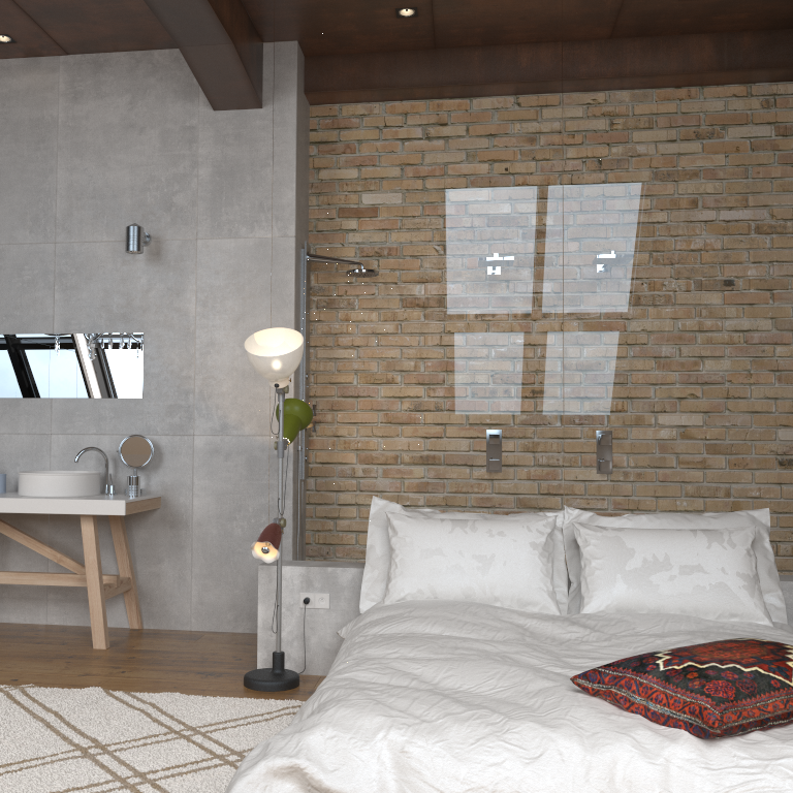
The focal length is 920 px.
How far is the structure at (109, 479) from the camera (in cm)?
517.3
